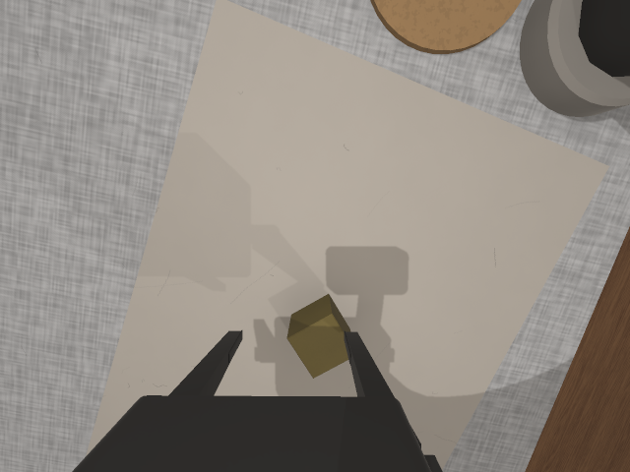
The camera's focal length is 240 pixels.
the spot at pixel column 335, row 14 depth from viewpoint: 14.8 cm
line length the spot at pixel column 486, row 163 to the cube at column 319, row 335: 15.7 cm
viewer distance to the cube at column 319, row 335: 14.4 cm
